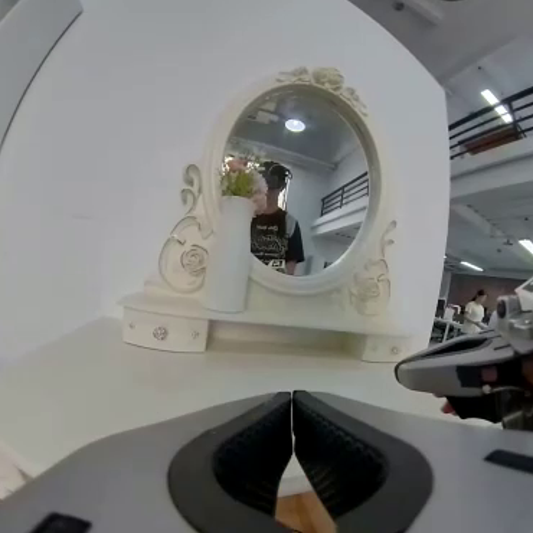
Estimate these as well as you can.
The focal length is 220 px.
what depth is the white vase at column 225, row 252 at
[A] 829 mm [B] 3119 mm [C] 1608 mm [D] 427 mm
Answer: [D]
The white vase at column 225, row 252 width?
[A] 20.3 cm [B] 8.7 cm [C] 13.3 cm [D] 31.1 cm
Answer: [B]
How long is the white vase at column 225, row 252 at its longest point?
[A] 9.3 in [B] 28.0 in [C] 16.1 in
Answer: [A]
